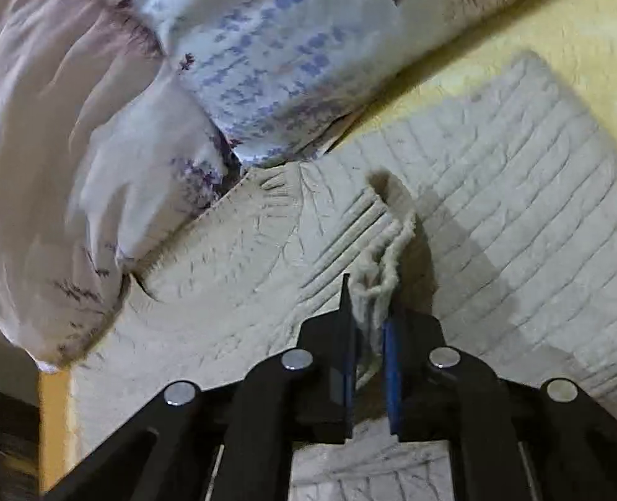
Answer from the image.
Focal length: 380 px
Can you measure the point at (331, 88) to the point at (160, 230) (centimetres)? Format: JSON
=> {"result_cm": 18.8}
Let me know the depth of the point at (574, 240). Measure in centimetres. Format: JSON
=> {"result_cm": 11.1}
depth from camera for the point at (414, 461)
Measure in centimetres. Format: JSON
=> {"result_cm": 12.9}
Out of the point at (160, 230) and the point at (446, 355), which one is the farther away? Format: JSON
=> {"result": "point at (160, 230)"}
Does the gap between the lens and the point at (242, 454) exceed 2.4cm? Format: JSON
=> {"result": true}
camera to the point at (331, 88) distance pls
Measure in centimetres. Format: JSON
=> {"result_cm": 21.7}
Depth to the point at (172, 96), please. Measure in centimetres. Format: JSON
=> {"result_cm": 24.8}
